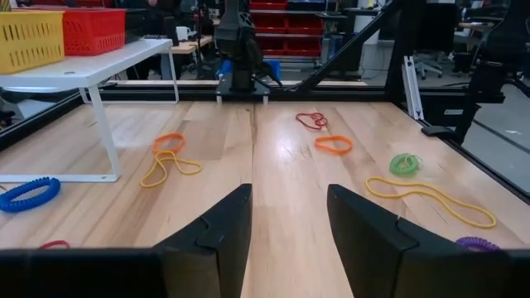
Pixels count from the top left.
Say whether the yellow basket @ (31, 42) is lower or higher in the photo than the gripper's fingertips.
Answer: Higher
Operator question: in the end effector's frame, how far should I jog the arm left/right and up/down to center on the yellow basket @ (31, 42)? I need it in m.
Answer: Left by 0.266 m, up by 0.068 m
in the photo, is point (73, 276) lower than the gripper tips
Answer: Yes
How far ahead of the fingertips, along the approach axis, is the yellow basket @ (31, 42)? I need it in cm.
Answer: 21.4 cm
